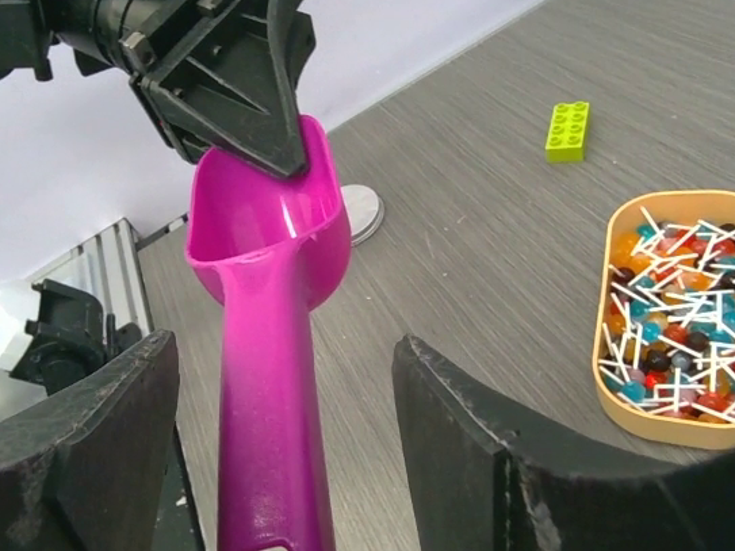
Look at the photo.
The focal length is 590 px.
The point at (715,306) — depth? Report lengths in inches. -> 16.8 inches
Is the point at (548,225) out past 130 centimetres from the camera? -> no
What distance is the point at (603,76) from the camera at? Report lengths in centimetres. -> 64.7 centimetres
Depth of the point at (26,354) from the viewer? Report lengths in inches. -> 17.3 inches
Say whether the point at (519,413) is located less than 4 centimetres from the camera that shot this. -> no
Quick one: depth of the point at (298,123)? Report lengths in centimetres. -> 25.2 centimetres
